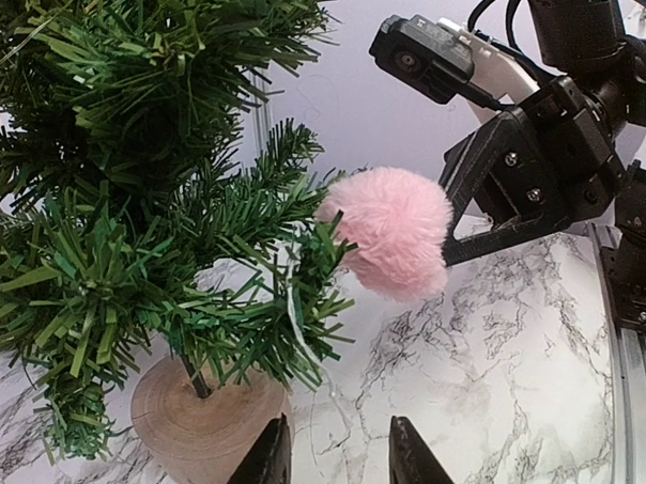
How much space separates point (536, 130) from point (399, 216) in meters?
0.09

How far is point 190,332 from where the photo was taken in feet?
0.40

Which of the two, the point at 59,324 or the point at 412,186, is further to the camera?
the point at 412,186

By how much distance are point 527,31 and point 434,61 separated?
1.604 feet

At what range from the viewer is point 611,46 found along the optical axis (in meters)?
0.15

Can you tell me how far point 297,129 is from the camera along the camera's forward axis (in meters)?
0.23

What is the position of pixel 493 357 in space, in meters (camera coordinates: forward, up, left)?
(0.284, -0.102, -0.151)

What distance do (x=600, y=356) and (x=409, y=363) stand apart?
0.19 metres

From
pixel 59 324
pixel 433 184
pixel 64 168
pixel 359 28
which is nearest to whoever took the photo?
pixel 59 324

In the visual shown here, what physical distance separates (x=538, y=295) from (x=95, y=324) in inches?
16.36

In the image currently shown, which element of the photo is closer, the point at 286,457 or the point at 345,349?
the point at 286,457

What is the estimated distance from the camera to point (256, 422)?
19.3 cm

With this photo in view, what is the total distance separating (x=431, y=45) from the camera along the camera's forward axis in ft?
0.53

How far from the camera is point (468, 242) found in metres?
0.15

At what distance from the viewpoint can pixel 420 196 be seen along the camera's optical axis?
0.457 ft

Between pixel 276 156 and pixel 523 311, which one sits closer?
pixel 276 156

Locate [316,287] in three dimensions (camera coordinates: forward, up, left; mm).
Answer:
(103, -13, 2)

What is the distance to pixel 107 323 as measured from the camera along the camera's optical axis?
2.68 inches

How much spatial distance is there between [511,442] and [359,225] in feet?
0.66

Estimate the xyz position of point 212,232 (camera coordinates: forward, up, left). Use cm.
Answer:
(17.5, 0.5, 5.5)

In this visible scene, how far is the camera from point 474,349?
297mm

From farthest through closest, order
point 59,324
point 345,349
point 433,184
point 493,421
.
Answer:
point 345,349, point 493,421, point 433,184, point 59,324

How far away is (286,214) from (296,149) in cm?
6.6
